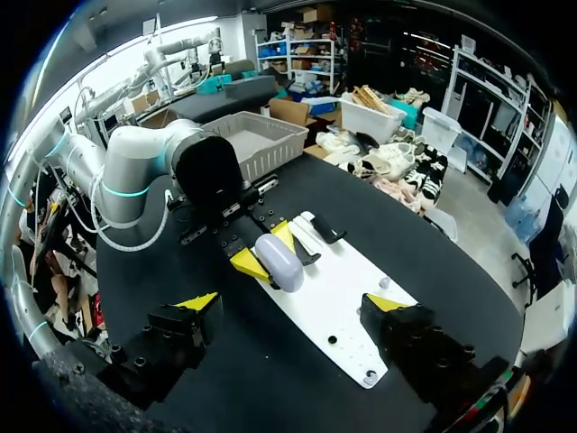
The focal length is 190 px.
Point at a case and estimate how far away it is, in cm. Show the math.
Position in the image: (280, 262)
Edges: (262, 234), (299, 288)
Size in the image = √((299 - 262)² + (288 - 234)²) = 65 px
True size ≈ 5.3 cm
Distance from the camera = focal length × true size / size in the image = 190 × 5.3 / 65 = 15.5 cm
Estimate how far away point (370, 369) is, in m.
0.194
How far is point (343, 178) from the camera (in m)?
0.456
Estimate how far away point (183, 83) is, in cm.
253.1
